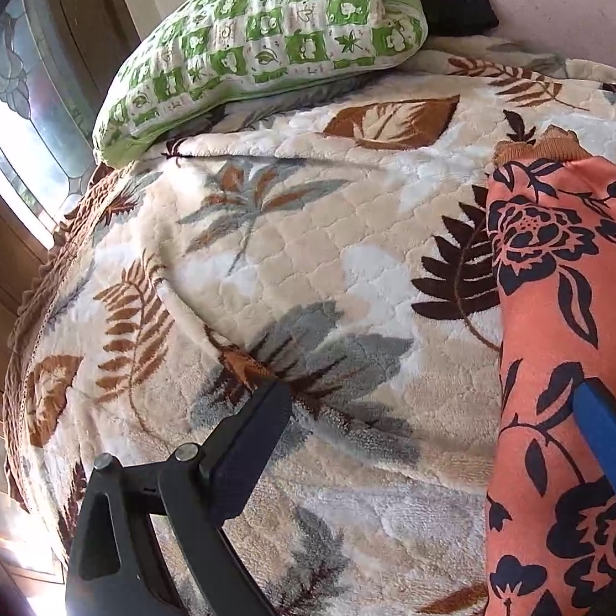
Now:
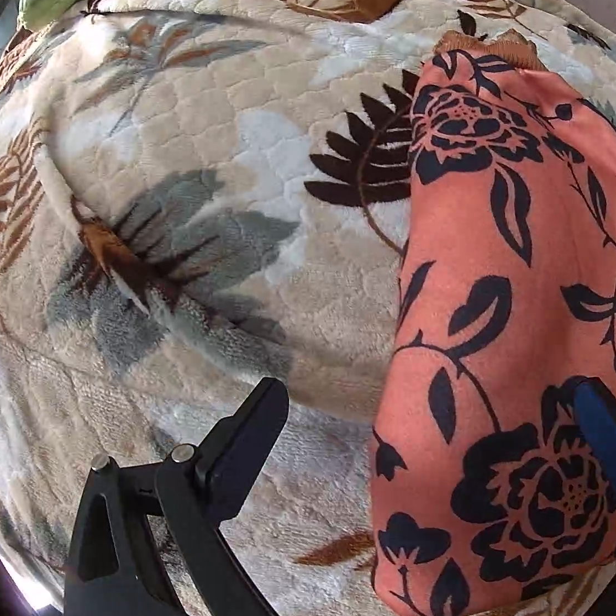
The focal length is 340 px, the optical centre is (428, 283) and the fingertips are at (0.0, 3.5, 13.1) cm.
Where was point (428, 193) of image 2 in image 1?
[511, 302]
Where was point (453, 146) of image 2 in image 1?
[524, 257]
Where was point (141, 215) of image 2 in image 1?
[274, 342]
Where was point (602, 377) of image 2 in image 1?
out of view
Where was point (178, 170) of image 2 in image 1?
[300, 304]
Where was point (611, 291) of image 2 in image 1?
out of view
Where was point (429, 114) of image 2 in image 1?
[501, 230]
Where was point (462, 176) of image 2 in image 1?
[534, 284]
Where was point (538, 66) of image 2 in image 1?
[582, 154]
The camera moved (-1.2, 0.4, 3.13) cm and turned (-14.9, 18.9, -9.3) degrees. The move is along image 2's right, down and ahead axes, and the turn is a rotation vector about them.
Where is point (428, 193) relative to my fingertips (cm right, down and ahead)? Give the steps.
Match in image 1: (511, 302)
Lens distortion: small
Without the rotation = (511, 302) rotated by (14.9, -18.9, 9.3) degrees = (401, 217)
Parallax in x = 401 - 428 = -27 px
Pixels from centre = 401 - 428 = -27 px
Depth = (focal length * move right - pixels from centre * move ahead) / parallax = (340 * (-1.2) - (-27) * 3.13) / (-27) = (-408 - (-84.51)) / (-27) = -323.49 / (-27) = 12.0 cm
Right of the camera = (x - centre x) * depth / focal length = (428 - 428) * 12.0 / 340 = 0.0 cm
Down from the camera = (y - centre y) * depth / focal length = (193 - 283) * 12.0 / 340 = -3.2 cm
From the fingertips = (right, down, depth) - fingertips = (0.0, -3.2, 12.0) - (0.0, 3.5, 13.1) = (0.0, -6.7, -1.1) cm
Between the fingers? no
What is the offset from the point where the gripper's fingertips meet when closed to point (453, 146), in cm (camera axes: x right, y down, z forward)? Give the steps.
Match in image 1: (524, 257)
Lens distortion: small
Without the rotation = (524, 257) rotated by (14.9, -18.9, 9.3) degrees = (421, 174)
Parallax in x = 421 - 453 = -32 px
Pixels from centre = 421 - 428 = -7 px
Depth = (focal length * move right - pixels from centre * move ahead) / parallax = (340 * (-1.2) - (-7) * 3.13) / (-32) = (-408 - (-21.91)) / (-32) = -386.09 / (-32) = 12.1 cm
Right of the camera ≈ 1.0 cm
Down from the camera ≈ -5.2 cm
From the fingertips = (right, down, depth) - fingertips = (1.0, -5.2, 12.1) - (0.0, 3.5, 13.1) = (1.0, -8.7, -1.0) cm
Between the fingers? no
